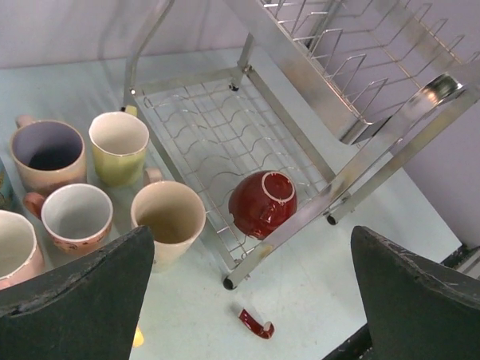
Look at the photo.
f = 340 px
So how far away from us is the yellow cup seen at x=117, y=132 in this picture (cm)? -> Around 52.4 centimeters.
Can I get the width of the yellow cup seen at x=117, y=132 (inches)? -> I'd put it at 3.0 inches.
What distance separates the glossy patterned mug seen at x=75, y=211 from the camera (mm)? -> The depth is 479 millimeters.
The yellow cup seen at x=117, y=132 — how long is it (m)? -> It's about 0.113 meters long.
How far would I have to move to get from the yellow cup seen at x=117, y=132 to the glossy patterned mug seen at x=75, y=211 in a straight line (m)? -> Somewhere around 0.135 meters.
